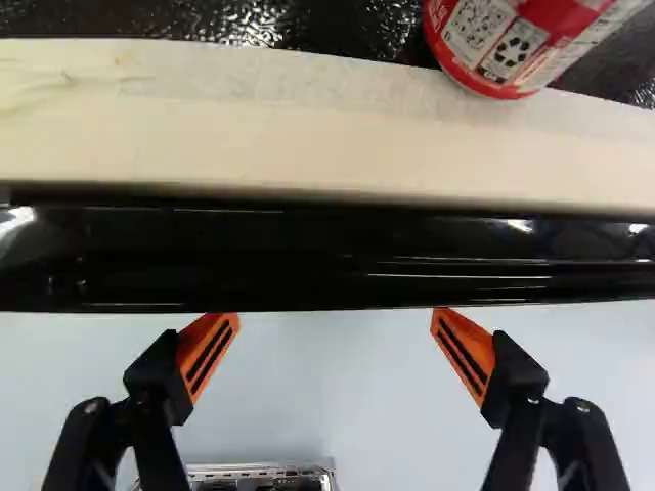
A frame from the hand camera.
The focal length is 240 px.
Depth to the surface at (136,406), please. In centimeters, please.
9.9 centimeters
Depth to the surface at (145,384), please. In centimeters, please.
10.3 centimeters
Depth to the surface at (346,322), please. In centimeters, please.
85.2 centimeters
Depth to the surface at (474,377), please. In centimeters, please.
12.7 centimeters
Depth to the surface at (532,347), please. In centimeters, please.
94.7 centimeters
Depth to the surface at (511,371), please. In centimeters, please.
11.2 centimeters
